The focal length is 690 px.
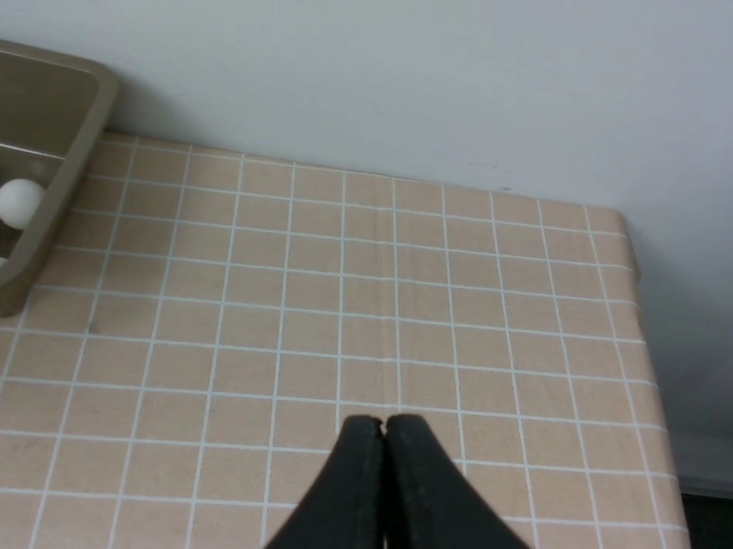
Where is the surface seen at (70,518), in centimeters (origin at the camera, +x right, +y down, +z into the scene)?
(-19.0, 15.7, 44.3)

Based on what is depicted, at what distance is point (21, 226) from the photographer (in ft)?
1.78

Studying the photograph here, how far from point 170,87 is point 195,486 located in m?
0.33

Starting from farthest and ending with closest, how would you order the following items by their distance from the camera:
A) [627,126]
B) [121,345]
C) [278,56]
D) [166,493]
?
[627,126], [278,56], [121,345], [166,493]

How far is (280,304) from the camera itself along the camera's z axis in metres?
0.56

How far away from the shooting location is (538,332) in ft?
1.93

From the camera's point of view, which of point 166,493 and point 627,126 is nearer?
point 166,493

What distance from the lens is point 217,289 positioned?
55.9 centimetres

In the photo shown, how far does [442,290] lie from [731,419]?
71.9 cm

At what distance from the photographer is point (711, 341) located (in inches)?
34.99

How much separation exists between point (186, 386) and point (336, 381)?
111mm

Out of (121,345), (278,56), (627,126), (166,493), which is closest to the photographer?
(166,493)

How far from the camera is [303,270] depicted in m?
0.58

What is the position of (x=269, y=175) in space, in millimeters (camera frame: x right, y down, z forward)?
(-89, -91, 637)

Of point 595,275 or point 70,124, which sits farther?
point 595,275

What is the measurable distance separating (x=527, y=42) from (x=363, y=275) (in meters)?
0.23

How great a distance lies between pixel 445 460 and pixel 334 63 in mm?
508

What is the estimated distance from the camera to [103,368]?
0.51 metres

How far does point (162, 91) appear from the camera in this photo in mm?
597

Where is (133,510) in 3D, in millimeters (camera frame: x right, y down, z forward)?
(-153, 155, 453)

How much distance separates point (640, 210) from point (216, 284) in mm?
419

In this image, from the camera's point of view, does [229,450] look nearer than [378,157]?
Yes

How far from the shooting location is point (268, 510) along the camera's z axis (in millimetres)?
467
